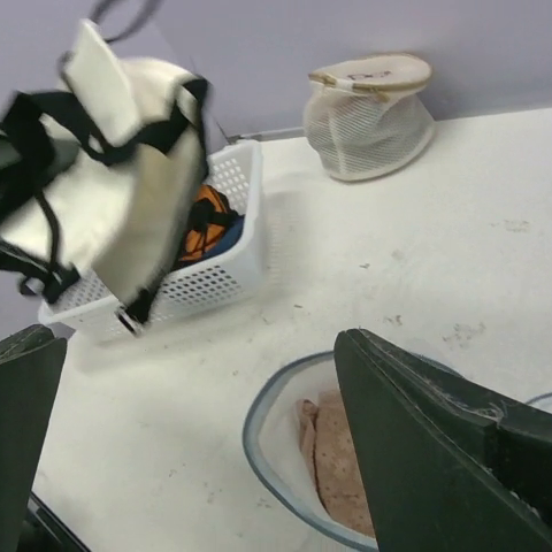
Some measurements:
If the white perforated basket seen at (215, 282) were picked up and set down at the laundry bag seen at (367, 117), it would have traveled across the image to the right.
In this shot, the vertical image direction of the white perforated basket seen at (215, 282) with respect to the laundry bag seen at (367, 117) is down.
